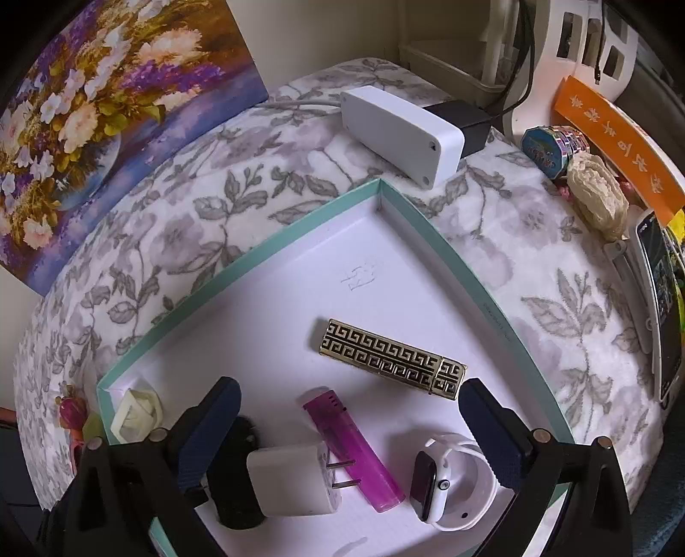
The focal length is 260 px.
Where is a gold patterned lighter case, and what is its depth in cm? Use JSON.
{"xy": [433, 374], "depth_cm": 12.9}
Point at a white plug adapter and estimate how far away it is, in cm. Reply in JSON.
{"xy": [422, 144], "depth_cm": 15.3}
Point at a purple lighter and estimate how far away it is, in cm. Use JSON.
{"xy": [343, 438], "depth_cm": 13.0}
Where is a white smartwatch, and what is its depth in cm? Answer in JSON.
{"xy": [455, 486], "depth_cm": 12.0}
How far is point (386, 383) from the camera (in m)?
0.15
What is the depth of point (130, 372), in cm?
16.0
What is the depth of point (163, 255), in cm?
20.4
